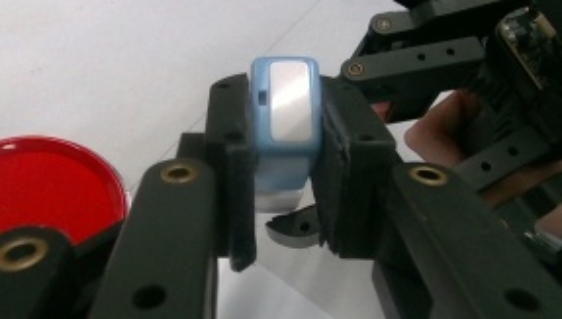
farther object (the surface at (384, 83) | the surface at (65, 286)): the surface at (384, 83)
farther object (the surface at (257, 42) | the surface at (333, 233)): the surface at (257, 42)
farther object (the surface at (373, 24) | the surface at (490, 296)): the surface at (373, 24)
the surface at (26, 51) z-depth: 229 millimeters
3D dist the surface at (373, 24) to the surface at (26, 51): 192 millimeters
